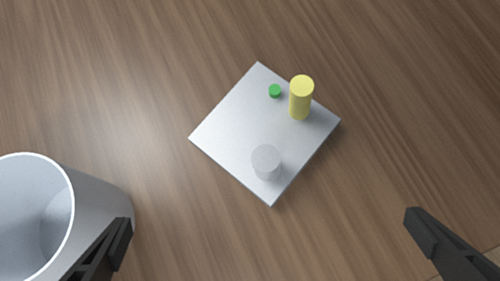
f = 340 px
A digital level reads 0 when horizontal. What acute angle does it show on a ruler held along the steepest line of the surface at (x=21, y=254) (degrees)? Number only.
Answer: 90
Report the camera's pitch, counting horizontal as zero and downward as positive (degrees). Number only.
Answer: 71
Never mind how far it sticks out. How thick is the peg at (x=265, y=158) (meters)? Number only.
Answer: 0.023
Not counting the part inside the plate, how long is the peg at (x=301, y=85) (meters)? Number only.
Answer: 0.050
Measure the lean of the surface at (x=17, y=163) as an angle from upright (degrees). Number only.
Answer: 0
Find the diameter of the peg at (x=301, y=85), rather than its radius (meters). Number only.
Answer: 0.019
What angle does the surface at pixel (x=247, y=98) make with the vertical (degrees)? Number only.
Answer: 90
